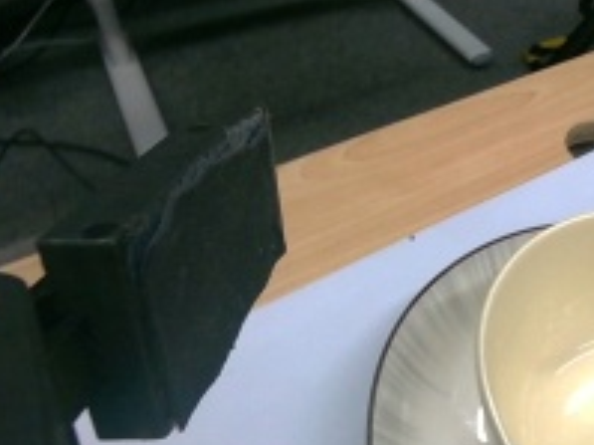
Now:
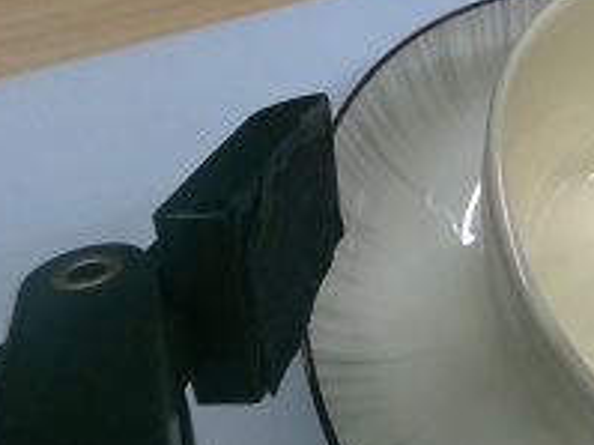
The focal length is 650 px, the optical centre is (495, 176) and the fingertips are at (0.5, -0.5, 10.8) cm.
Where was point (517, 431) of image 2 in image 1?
out of view
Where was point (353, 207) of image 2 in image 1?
[400, 412]
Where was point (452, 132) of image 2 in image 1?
[465, 349]
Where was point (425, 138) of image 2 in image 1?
[446, 356]
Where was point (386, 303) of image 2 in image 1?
out of view
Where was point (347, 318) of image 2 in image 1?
out of view
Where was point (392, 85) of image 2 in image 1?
[417, 321]
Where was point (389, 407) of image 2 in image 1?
out of view
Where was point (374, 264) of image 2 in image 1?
out of view
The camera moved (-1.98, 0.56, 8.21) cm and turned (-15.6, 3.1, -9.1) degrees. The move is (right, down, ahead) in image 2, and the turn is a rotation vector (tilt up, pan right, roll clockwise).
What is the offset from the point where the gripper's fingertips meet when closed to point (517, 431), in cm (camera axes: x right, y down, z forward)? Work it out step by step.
In image 1: out of view, so can't triangulate
Depth by eye ≈ 15.5 cm
Right of the camera = (x − centre x) × depth ÷ focal length = (517 − 495) × 15.5 ÷ 650 = 0.5 cm
Down from the camera = (y − centre y) × depth ÷ focal length = (431 − 176) × 15.5 ÷ 650 = 6.1 cm
From the fingertips = (right, down, depth) − fingertips = (0.5, 6.1, 15.5) − (0.5, -0.5, 10.8) = (0.0, 6.6, 4.7) cm
Between the fingers? no
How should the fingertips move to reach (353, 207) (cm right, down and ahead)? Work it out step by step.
In image 1: (400, 412)
Lens distortion: small
Without the rotation = (400, 412) rotated by (15.6, -3.1, 9.1) degrees = (349, 208)
Shift in x = 349 − 353 = -4 px, too small to triangulate
Depth by eye ≈ 15.7 cm
Right of the camera = (x − centre x) × depth ÷ focal length = (353 − 495) × 15.7 ÷ 650 = -3.4 cm
Down from the camera = (y − centre y) × depth ÷ focal length = (207 − 176) × 15.7 ÷ 650 = 0.7 cm
From the fingertips = (right, down, depth) − fingertips = (-3.4, 0.7, 15.7) − (0.5, -0.5, 10.8) = (-3.9, 1.2, 4.9) cm
Between the fingers? no
